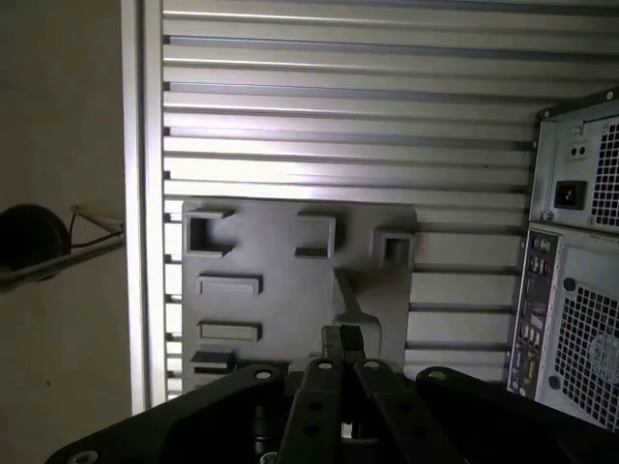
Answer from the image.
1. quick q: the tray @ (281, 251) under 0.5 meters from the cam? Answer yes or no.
Yes
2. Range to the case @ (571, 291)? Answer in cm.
29.2 centimeters or so.
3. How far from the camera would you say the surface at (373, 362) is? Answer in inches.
Close to 5.0 inches.
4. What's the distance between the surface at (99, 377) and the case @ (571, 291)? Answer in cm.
I'd say 134.2 centimeters.
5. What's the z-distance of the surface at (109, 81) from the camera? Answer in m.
1.085 meters from the camera.
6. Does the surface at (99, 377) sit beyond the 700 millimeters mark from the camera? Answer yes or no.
Yes
